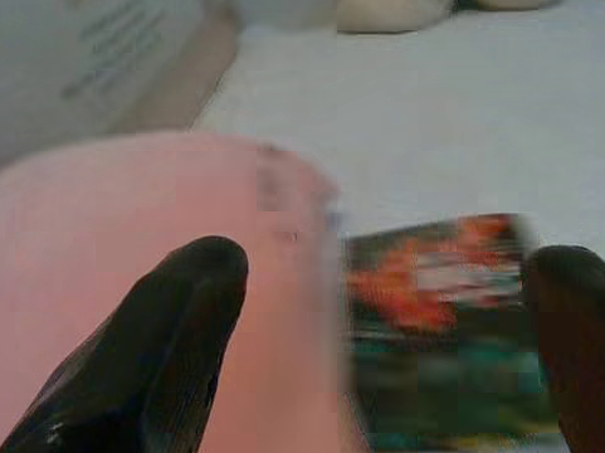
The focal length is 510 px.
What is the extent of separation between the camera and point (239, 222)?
0.918ft

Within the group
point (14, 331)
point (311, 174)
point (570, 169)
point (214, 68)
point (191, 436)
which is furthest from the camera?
point (214, 68)

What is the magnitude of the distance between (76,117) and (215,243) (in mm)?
513

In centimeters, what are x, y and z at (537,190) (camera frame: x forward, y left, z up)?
(44.8, -21.3, 3.2)

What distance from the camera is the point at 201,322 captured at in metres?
0.080

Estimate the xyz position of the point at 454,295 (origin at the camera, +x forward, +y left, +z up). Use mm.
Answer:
(341, -103, -47)

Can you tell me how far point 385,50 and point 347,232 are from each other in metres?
0.548

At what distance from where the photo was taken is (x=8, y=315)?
223 mm

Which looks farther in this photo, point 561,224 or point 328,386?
point 561,224

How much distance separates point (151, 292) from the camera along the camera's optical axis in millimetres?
79

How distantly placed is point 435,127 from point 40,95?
16.43 inches

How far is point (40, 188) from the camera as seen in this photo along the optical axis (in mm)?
313

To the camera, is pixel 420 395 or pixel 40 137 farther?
pixel 40 137

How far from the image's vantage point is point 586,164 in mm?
472

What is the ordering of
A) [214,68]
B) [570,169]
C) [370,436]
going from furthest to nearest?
[214,68], [570,169], [370,436]

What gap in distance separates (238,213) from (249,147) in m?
0.082

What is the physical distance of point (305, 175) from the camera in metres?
0.363

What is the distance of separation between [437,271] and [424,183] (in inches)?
5.88

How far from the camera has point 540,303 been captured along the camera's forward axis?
95mm

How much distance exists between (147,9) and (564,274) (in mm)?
813

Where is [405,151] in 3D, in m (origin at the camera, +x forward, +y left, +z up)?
(0.557, -0.114, 0.082)

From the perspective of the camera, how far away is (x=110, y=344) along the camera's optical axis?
0.224 ft

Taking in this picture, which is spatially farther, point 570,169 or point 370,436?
point 570,169
